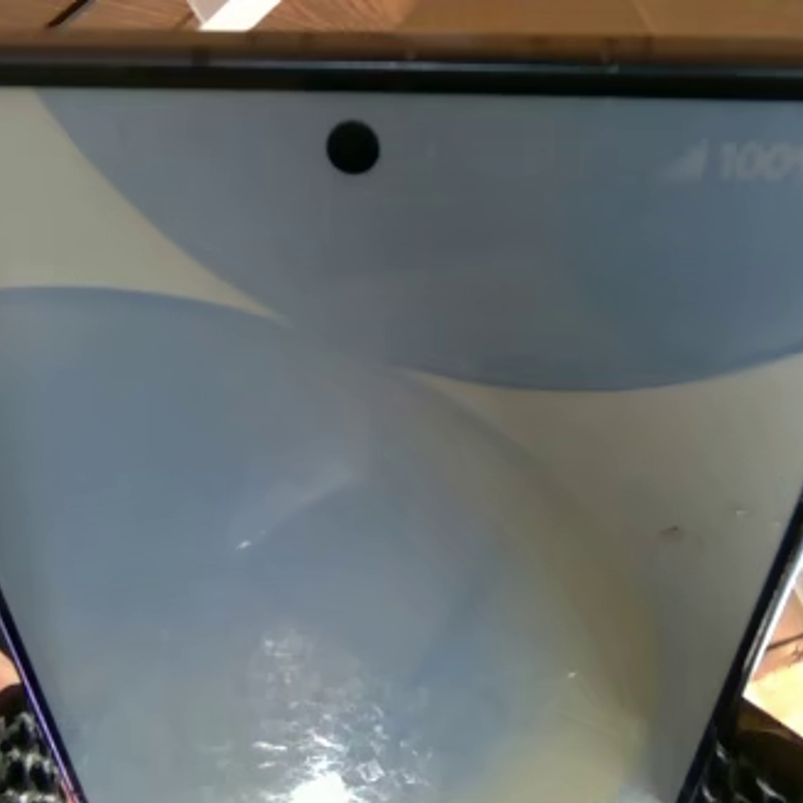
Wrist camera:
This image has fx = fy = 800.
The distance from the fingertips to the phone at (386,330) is 0.056m.
